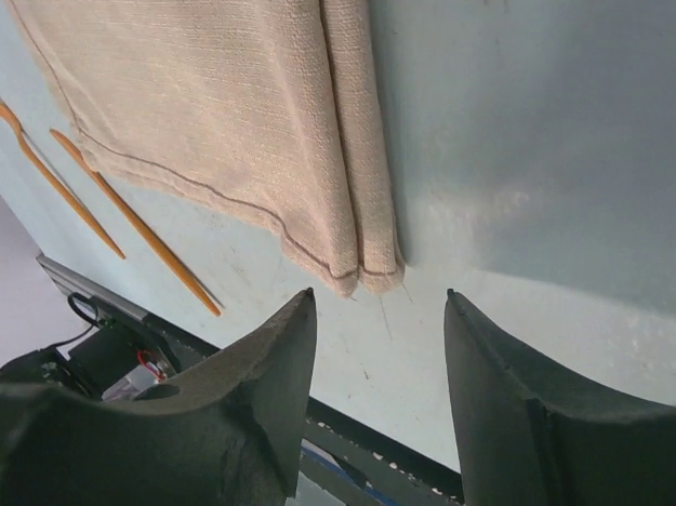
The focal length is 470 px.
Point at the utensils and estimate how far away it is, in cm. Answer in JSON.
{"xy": [133, 220], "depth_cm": 33.4}
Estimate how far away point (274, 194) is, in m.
0.203
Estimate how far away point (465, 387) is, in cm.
11.0
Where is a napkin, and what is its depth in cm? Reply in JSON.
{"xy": [214, 117], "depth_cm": 19.9}
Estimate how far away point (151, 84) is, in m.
0.219
